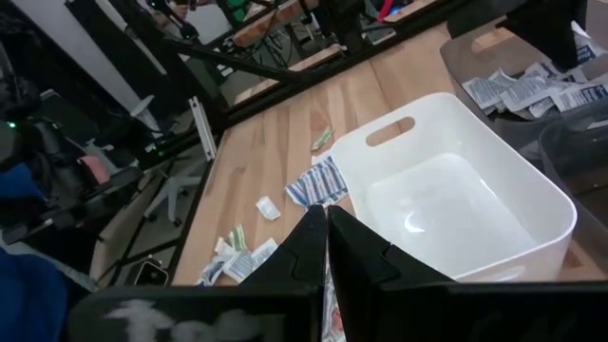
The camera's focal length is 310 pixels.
In this image, the depth of the spot at pixel (138, 86) is roughly 133.6 inches.
Measured point to point, the spot at pixel (294, 200) and the spot at pixel (573, 110) are 12.3 inches apart.
Seen from the camera, the spot at pixel (294, 200) lies at a depth of 17.2 inches.
From the viewpoint of this photo, the spot at pixel (477, 202) is 11.8 inches away.
Going straight from the spot at pixel (287, 102) to the spot at pixel (353, 172) covers 15.3 inches.
